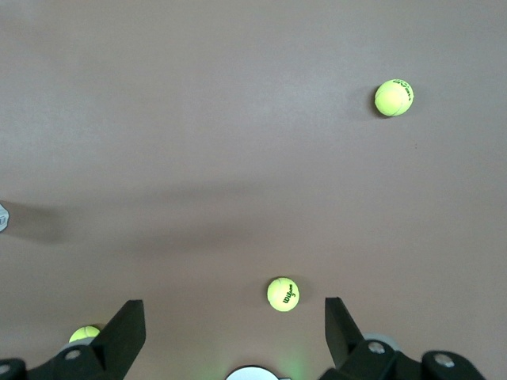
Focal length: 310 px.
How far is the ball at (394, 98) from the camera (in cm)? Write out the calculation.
Physical size ≈ 6.6 cm
Edges: (394, 79), (394, 115)
Apparent size = 115 − 79 = 36 px
Depth = focal length × physical size ÷ apparent size = 310 × 6.6 ÷ 36 = 56.8 cm
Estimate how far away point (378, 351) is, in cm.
10.1
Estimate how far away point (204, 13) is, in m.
0.592
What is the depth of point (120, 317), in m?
0.129
